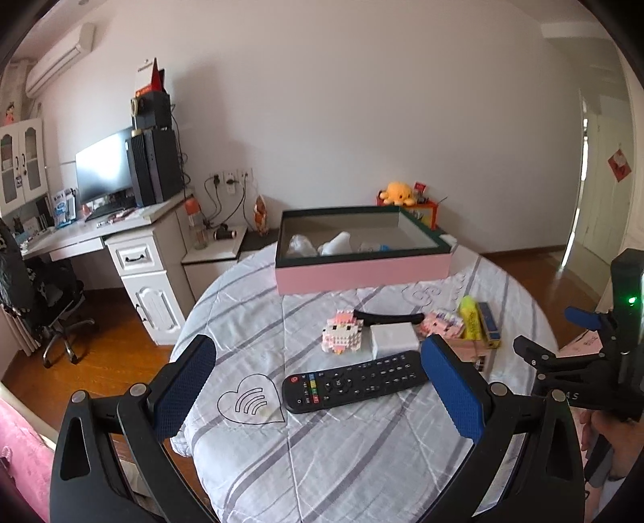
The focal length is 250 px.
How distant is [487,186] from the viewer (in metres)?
1.498

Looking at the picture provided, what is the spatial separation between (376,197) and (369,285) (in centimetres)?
121.1

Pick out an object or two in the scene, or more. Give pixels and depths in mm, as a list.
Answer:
- remote [354, 380]: 219 mm
- white block [393, 339]: 254 mm
- pink box [362, 274]: 364 mm
- striped cover [322, 463]: 154 mm

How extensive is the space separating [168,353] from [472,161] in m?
2.298

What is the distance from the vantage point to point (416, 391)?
0.209m

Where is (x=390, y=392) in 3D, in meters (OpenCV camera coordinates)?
(0.070, 0.121, 0.205)

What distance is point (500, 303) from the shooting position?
0.997ft

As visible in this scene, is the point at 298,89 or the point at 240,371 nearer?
the point at 240,371

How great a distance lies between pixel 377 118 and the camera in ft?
4.072

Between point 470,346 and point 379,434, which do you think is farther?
point 470,346

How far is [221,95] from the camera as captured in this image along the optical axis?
42.26 inches

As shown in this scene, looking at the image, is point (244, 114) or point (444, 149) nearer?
point (244, 114)

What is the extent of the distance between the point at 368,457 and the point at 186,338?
0.845 feet

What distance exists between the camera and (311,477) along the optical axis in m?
0.142

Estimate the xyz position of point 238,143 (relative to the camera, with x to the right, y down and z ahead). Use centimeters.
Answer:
(-43.7, -67.9, 122.5)

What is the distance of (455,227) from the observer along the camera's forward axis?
163.7cm

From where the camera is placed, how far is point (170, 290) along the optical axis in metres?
1.002

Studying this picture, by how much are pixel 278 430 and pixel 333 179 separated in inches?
54.25
